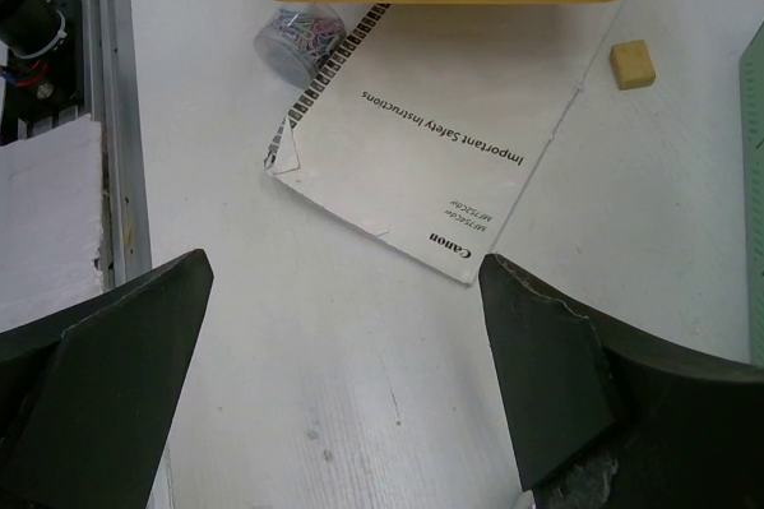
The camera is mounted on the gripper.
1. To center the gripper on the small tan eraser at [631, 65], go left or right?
Right
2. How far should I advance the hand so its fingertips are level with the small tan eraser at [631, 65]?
216 millimeters
